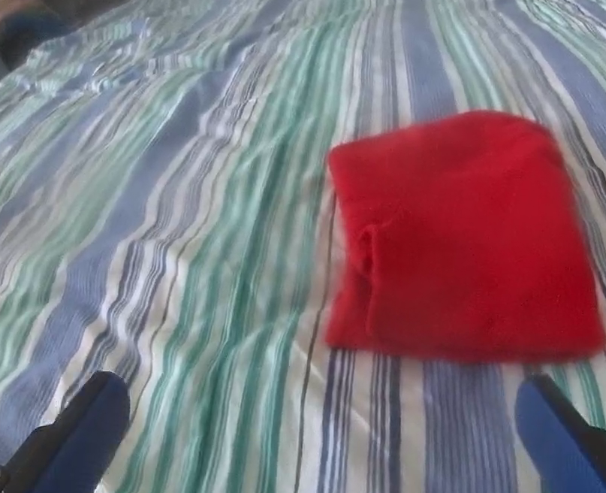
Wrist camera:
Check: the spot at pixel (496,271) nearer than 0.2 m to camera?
no
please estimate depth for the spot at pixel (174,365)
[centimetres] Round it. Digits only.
30
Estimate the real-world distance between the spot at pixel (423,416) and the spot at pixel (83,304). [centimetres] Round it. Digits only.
28
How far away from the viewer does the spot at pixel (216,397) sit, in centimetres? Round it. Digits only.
28
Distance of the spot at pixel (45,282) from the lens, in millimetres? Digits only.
391
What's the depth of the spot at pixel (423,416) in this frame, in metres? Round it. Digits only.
0.25
